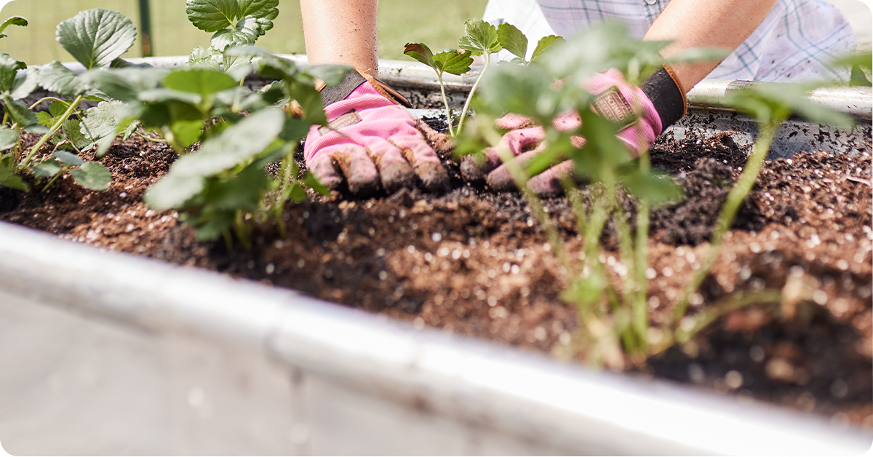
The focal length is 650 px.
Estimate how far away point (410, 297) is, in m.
0.374
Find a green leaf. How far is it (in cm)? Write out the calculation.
Pixel: (215, 157)
Opposite edges: (148, 203), (284, 113)
Apparent size = √((284 − 148)² + (203 − 113)²) = 163 px
True size ≈ 8.3 cm
Depth = focal length × true size / apparent size = 650 × 8.3 / 163 = 33.1 cm
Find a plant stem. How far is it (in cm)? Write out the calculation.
Pixel: (642, 261)
Opposite edges: (643, 347), (645, 149)
Apparent size = √((645 − 643)² + (347 − 149)²) = 198 px
True size ≈ 10.1 cm
Depth = focal length × true size / apparent size = 650 × 10.1 / 198 = 33.2 cm
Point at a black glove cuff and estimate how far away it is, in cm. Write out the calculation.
Pixel: (355, 84)
Opposite edges: (322, 87), (405, 97)
Apparent size = √((405 − 322)² + (97 − 87)²) = 84 px
True size ≈ 8.3 cm
Depth = focal length × true size / apparent size = 650 × 8.3 / 84 = 64.2 cm
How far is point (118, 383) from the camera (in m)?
0.334
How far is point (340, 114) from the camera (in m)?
0.608
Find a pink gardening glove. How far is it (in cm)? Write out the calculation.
Pixel: (566, 121)
Opposite edges: (464, 177), (679, 88)
Apparent size = √((679 − 464)² + (177 − 88)²) = 233 px
True size ≈ 20.0 cm
Depth = focal length × true size / apparent size = 650 × 20.0 / 233 = 55.8 cm
